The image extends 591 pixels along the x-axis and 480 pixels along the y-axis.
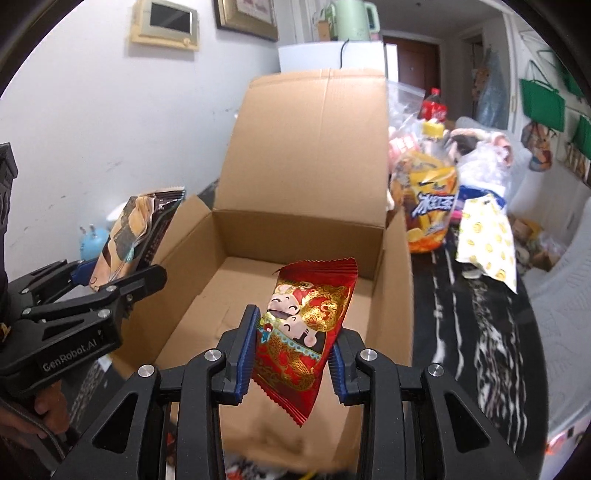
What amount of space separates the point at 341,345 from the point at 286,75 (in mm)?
390

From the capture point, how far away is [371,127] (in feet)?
0.798

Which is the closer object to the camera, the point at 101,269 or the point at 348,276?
the point at 348,276

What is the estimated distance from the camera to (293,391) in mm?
90

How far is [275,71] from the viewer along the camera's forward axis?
0.875 meters

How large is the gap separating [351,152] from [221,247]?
23.4cm

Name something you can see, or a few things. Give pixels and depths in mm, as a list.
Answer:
- table [473, 332]: 207 mm
- red snack packet [307, 329]: 95 mm

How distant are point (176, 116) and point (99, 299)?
0.556 meters

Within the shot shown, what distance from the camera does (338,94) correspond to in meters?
0.260

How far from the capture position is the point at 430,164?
0.236 meters

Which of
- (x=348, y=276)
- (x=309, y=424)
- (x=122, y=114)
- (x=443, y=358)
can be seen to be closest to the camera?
(x=348, y=276)

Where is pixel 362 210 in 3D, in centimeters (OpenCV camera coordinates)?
(8.1, -4.7, 24.6)

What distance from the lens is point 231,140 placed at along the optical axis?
308mm

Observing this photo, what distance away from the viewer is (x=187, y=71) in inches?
16.78

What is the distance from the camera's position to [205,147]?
59.5cm

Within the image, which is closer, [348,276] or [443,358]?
[348,276]

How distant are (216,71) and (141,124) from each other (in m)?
0.352

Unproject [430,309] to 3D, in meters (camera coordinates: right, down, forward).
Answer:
(0.181, 0.075, 0.248)
